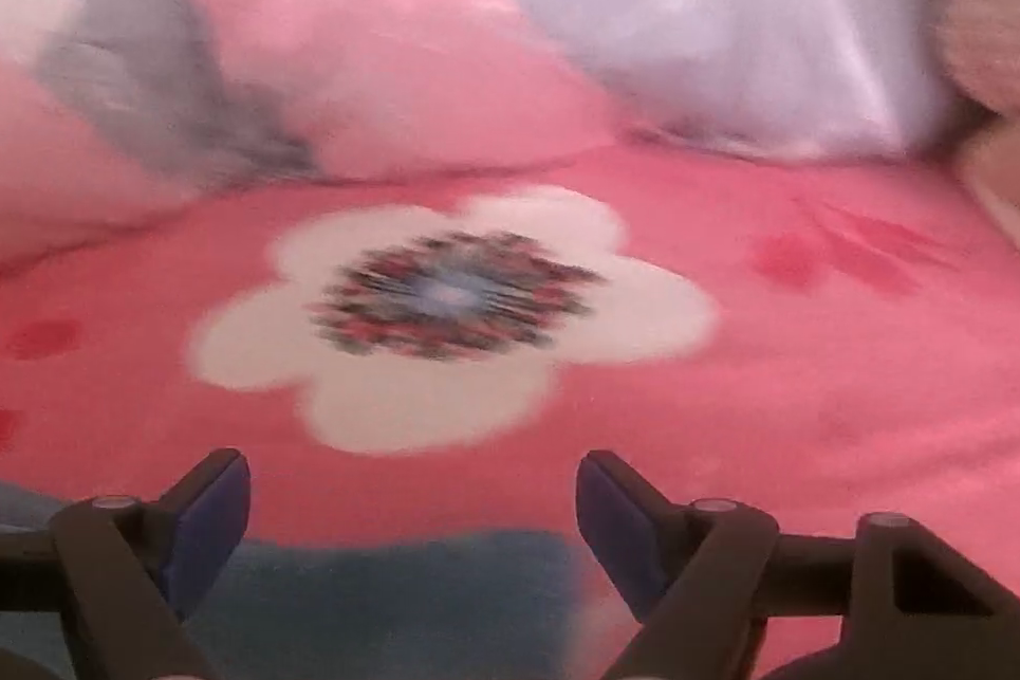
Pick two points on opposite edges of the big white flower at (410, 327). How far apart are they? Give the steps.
Real size: about 24.5 cm
Edge pixels: (189, 357), (700, 289)
Size in pixels = sqrt((700 - 189)^2 + (357 - 289)^2) = 516 px
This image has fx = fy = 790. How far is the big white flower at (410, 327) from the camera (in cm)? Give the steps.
Depth = focal length * real size / size in pixels = 790 * 24.5 / 516 = 37.5 cm
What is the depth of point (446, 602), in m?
0.177
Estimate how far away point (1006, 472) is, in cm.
20.0
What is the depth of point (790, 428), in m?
0.249
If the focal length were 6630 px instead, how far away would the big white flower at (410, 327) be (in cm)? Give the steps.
Depth = focal length * real size / size in pixels = 6630 * 24.5 / 516 = 314.8 cm
